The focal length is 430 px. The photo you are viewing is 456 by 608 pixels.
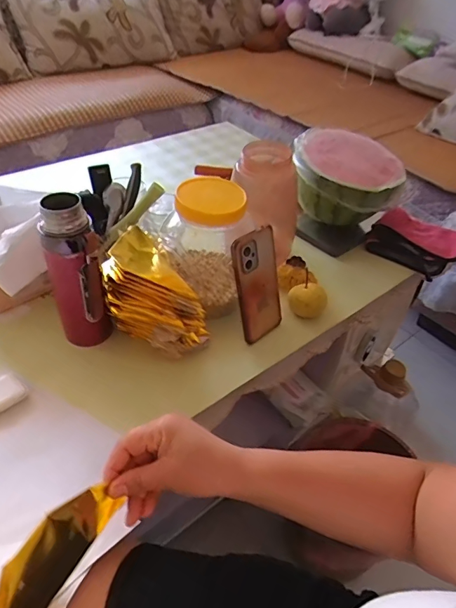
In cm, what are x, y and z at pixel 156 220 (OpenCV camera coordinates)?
(-12.3, -14.3, 73.1)

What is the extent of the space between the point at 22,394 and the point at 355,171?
648mm

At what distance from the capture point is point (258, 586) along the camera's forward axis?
472mm

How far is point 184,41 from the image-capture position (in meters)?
1.95

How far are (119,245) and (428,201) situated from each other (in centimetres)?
99.4

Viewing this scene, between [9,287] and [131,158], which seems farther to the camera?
[131,158]

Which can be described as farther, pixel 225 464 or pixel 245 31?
pixel 245 31

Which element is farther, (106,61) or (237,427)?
(106,61)

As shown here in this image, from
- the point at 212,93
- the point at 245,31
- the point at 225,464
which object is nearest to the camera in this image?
the point at 225,464

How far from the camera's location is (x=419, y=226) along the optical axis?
86.2 centimetres

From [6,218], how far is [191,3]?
1.74 m

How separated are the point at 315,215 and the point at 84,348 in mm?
493

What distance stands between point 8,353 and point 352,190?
60.0 cm

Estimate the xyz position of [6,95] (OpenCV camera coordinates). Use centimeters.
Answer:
(-79.1, -74.6, 153.4)

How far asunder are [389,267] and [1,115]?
131.6cm

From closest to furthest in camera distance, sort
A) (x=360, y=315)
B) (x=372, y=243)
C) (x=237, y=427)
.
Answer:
(x=360, y=315) < (x=372, y=243) < (x=237, y=427)

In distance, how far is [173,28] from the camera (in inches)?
73.00

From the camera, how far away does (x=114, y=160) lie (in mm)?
1113

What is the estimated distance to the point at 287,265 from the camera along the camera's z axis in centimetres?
72.5

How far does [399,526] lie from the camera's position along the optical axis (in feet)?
1.32

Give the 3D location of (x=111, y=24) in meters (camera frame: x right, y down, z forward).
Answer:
(-0.459, -1.097, 1.688)

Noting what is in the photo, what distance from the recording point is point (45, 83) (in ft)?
5.51

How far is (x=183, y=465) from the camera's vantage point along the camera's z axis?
14.88 inches
